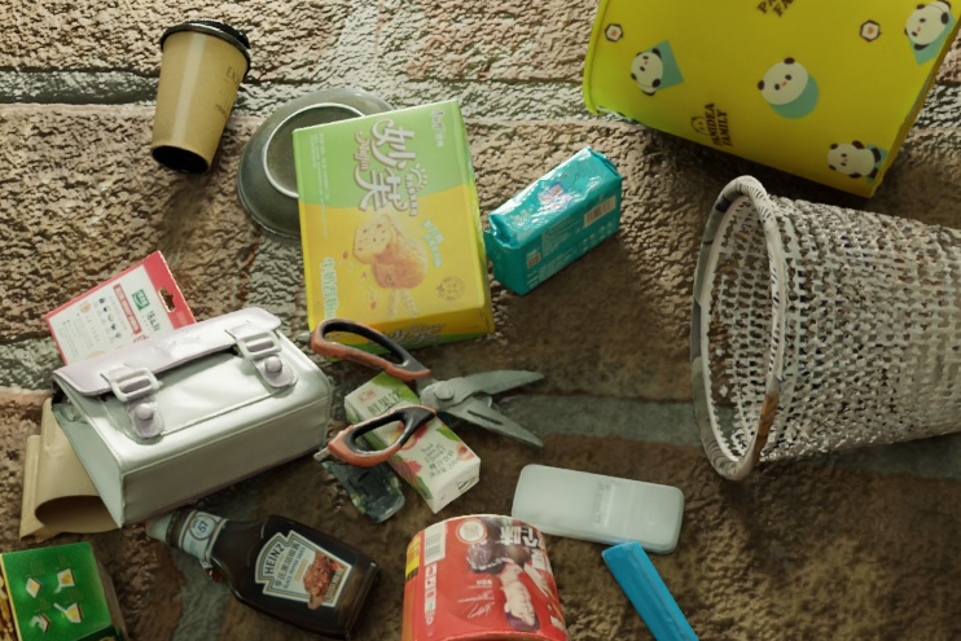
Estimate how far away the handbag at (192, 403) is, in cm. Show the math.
Edges: (76, 454), (311, 360)
Actual size across the view ≈ 21.3 cm
Size in pixels = √((311 − 76)² + (454 − 360)²) = 253 px
Focal length ≈ 1190 px
Distance from the camera = focal length × actual size ÷ size in pixels = 1190 × 21.3 ÷ 253 = 100.2 cm
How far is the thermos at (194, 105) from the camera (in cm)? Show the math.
Edges: (209, 19), (193, 173)
Actual size across the view ≈ 15.5 cm
Size in pixels = √((209 − 193)² + (173 − 19)²) = 155 px
Distance from the camera = focal length × actual size ÷ size in pixels = 1190 × 15.5 ÷ 155 = 119.0 cm
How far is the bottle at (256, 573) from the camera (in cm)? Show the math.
Edges: (147, 521), (362, 610)
Actual size across the view ≈ 19.1 cm
Size in pixels = √((362 − 147)² + (610 − 521)²) = 233 px
Distance from the camera = focal length × actual size ÷ size in pixels = 1190 × 19.1 ÷ 233 = 97.5 cm
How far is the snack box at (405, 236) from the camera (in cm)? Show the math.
Edges: (378, 112), (407, 346)
Actual size across the view ≈ 21.2 cm
Size in pixels = √((407 − 378)² + (346 − 112)²) = 236 px
Distance from the camera = focal length × actual size ÷ size in pixels = 1190 × 21.2 ÷ 236 = 106.9 cm
